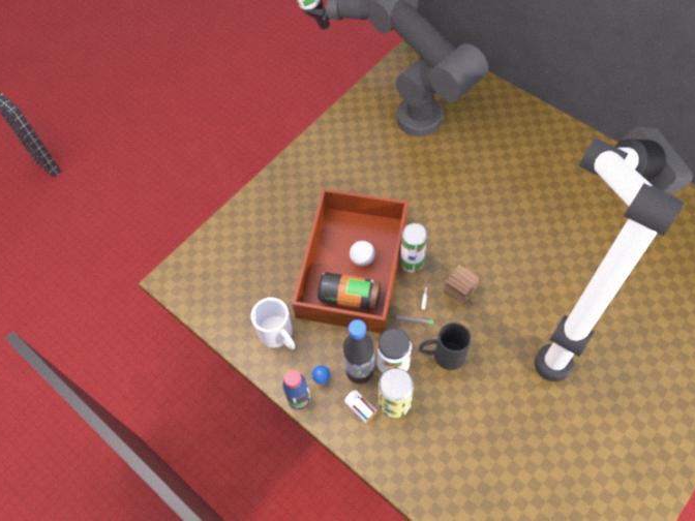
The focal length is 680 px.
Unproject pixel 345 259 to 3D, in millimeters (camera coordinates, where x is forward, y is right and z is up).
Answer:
(1573, -4, 1)

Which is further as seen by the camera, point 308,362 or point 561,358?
point 308,362

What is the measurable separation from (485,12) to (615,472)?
3.616 ft

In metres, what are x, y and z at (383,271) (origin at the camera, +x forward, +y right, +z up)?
(1.555, 0.081, -0.025)

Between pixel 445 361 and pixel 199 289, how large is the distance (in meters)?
0.58

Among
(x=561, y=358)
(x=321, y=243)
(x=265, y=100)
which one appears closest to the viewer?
(x=561, y=358)

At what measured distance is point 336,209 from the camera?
1637 mm

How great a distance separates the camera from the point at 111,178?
2602 mm

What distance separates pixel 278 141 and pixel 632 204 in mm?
1850

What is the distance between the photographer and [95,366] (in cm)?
223.5

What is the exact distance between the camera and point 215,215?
1648 mm

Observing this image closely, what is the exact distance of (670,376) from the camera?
1418 mm

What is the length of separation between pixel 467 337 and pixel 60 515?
140.1cm

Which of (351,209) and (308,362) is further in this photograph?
(351,209)

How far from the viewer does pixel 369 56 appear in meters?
2.86

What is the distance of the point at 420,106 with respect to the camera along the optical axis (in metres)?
1.67

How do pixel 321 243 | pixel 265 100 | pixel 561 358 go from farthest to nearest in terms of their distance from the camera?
1. pixel 265 100
2. pixel 321 243
3. pixel 561 358

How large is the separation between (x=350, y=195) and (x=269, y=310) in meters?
0.33

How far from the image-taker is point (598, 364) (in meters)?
1.44

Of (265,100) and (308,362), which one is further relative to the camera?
(265,100)

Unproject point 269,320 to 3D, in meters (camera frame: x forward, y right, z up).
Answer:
(1.505, -0.173, -0.134)

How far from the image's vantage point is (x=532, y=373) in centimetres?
143.1

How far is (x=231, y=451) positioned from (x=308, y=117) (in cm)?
132.8
